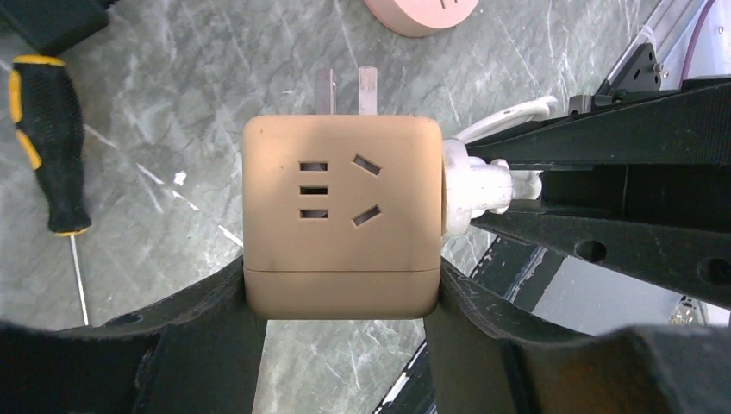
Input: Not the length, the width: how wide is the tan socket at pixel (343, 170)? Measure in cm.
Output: 5.4 cm.
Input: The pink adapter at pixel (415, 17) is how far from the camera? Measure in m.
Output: 0.248 m.
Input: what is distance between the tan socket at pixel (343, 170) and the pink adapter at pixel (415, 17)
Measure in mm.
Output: 194 mm.
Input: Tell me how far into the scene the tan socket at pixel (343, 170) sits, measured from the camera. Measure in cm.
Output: 10.0 cm.
